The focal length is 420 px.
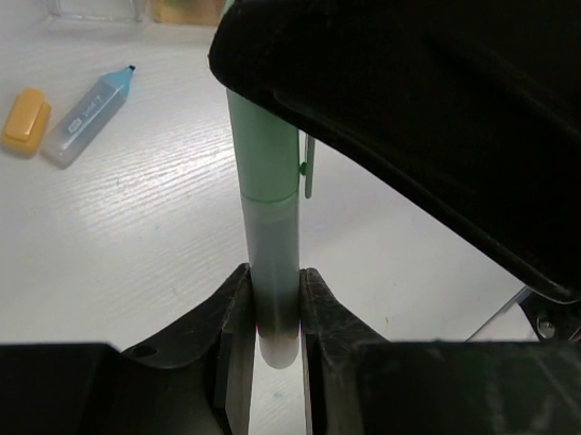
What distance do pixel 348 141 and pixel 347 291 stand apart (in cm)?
33.2

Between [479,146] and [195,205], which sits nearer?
[479,146]

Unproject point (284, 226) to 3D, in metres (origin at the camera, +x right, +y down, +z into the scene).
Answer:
(-0.002, 0.002, 0.101)

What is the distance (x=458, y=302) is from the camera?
44.4 centimetres

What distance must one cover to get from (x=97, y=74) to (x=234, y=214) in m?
0.160

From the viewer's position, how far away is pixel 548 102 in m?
0.063

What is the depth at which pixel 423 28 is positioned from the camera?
61 millimetres

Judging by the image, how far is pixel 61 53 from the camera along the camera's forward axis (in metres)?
0.336

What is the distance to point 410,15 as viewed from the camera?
0.200ft

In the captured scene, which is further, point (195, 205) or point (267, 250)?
point (195, 205)

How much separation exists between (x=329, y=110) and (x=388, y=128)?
0.40 inches

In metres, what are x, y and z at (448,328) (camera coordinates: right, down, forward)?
(0.166, 0.117, 0.430)

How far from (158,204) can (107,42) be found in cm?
14.7

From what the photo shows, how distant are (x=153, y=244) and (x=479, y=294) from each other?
1.158 feet

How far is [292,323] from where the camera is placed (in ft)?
0.298

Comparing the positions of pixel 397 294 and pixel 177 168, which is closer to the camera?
pixel 177 168

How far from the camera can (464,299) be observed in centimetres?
44.9

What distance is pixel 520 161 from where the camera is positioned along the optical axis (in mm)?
68

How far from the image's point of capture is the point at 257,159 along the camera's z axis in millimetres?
89

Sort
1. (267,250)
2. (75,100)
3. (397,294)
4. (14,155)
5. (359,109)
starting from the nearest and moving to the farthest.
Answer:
(359,109) < (267,250) < (14,155) < (75,100) < (397,294)

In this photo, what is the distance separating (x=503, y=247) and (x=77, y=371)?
6.9 cm

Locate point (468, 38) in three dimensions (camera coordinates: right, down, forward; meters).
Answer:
(0.026, -0.026, 0.061)

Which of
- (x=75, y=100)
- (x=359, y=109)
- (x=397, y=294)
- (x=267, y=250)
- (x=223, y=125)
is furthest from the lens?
(x=397, y=294)
